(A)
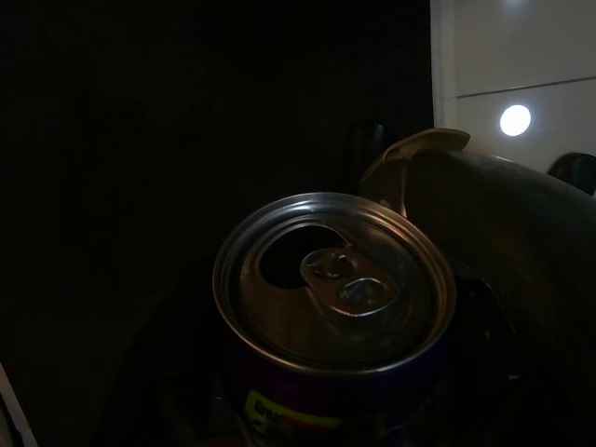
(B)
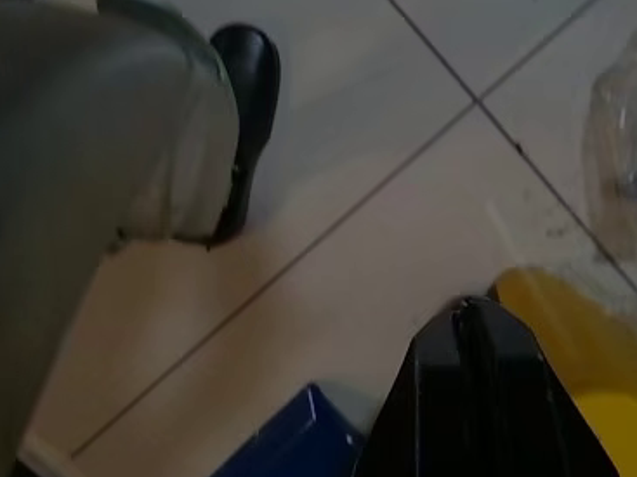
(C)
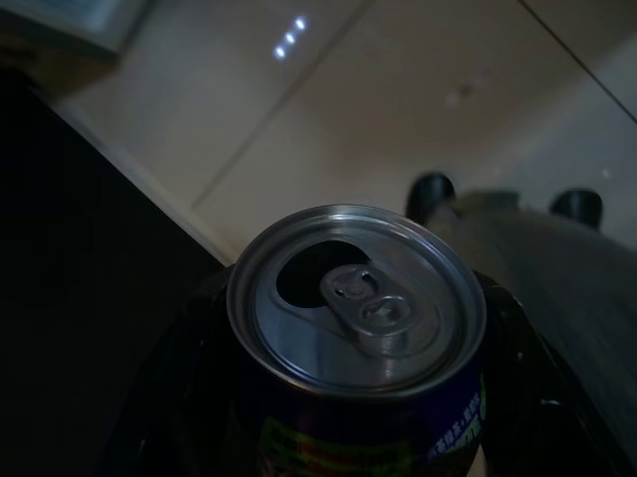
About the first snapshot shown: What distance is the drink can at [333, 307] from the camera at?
It's 3 inches away.

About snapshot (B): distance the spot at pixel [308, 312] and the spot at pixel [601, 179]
roughly 12 inches

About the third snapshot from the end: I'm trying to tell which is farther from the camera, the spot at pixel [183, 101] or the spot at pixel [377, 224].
Probably the spot at pixel [183, 101].

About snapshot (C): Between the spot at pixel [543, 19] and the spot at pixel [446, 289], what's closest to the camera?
Going with the spot at pixel [446, 289].

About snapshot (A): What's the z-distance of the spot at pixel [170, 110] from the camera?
Approximately 21 inches.

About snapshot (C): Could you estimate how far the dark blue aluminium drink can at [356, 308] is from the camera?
The dark blue aluminium drink can at [356, 308] sits about 3 inches away.

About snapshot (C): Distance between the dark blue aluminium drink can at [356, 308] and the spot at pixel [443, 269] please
~1 inch

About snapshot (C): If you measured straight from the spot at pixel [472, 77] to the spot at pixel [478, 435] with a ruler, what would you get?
Close to 22 inches.

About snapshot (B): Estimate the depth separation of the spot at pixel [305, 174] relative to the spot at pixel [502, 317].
By about 22 inches.

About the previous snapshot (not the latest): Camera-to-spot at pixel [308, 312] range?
Looks like 28 inches.

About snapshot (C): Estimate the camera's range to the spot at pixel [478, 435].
That's 3 inches.

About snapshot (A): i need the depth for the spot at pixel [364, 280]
The spot at pixel [364, 280] sits about 3 inches away.

